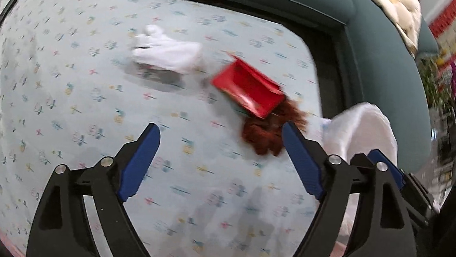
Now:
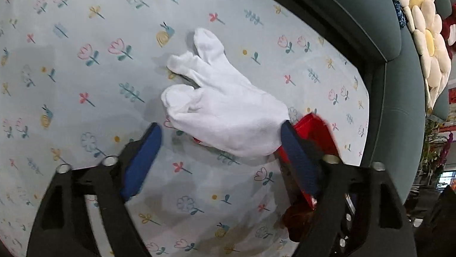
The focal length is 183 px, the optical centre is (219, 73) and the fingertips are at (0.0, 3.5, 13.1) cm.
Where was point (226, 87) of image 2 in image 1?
[164, 44]
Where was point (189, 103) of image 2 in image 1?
[145, 55]
